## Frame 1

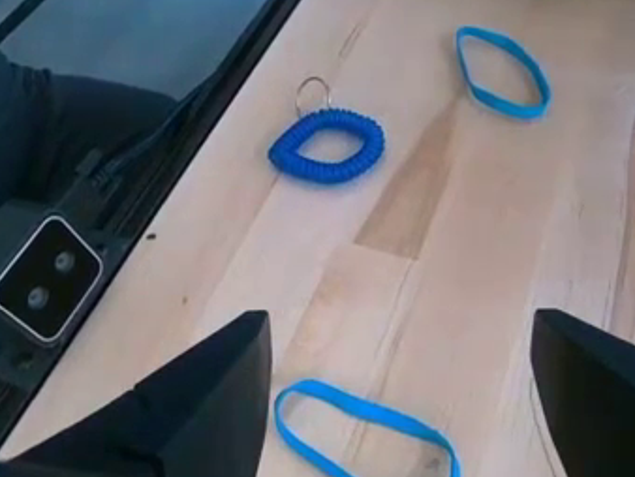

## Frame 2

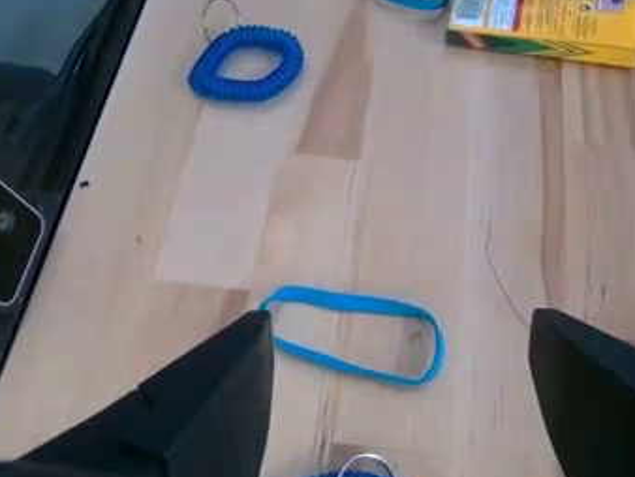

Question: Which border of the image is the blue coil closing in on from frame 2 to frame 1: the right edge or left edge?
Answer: right edge

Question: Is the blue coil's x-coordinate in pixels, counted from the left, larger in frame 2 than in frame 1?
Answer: no

